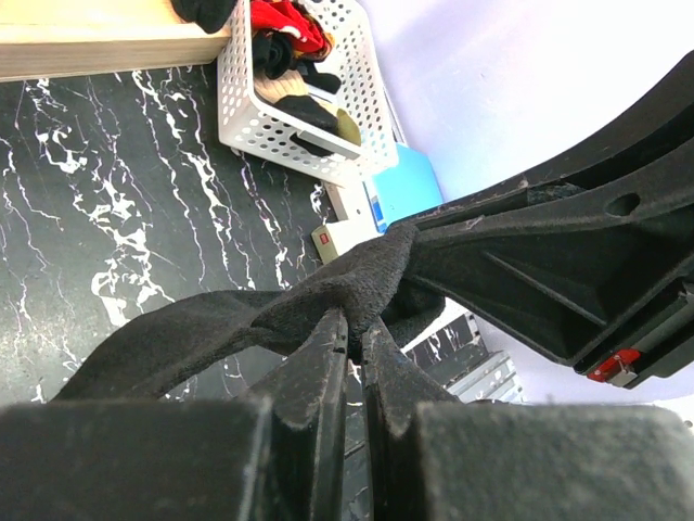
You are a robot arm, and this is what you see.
### Please tell me whether the surface at <531, 98> or the surface at <120, 175> is farther from the camera.
surface at <531, 98>

### Tell me the distance from the viewpoint to the surface at <384, 138>. Use mm. A rough figure will do. Leave out the unit.
601

### i need the depth for the surface at <454, 269>
Use mm. A rough figure will do. Leave out the unit.
166

### Is the surface at <15, 145> more in the foreground than the surface at <231, 256>?
yep

### From where this photo was taken, how far away is the surface at <77, 66>? Use mm. A rough figure will do. Leave out the unit.
435

### Distance from the surface at <120, 175> to the surface at <15, 145>? Use mm. A rough figure will do. Leave out the unit.
83

